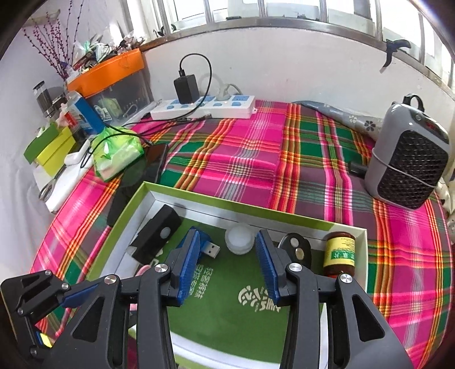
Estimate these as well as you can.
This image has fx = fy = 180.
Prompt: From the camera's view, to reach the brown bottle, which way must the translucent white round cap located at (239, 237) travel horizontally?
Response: right

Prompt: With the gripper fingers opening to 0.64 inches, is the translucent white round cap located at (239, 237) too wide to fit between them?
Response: yes

